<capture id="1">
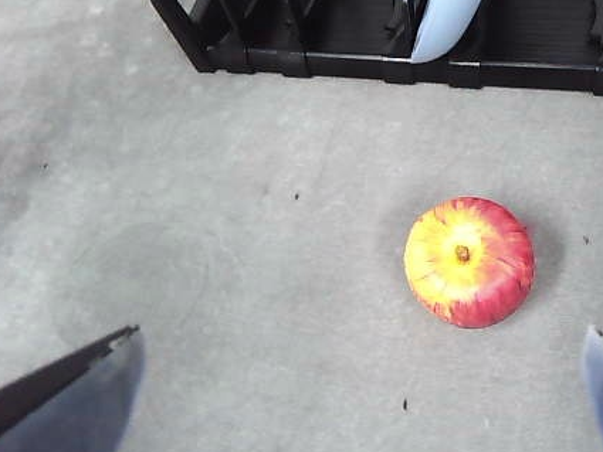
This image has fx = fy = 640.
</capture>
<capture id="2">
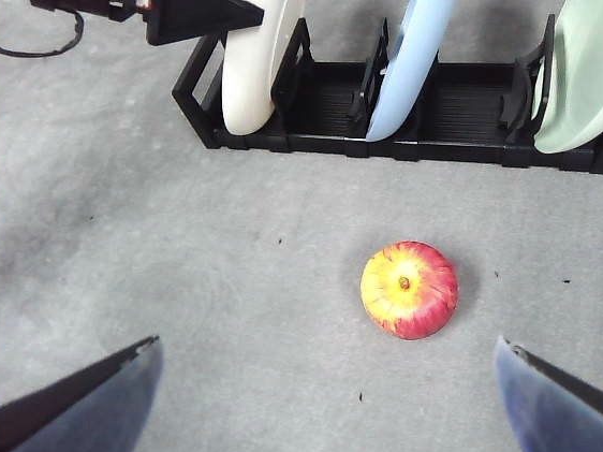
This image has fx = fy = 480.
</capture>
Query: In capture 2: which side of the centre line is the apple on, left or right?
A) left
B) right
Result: B
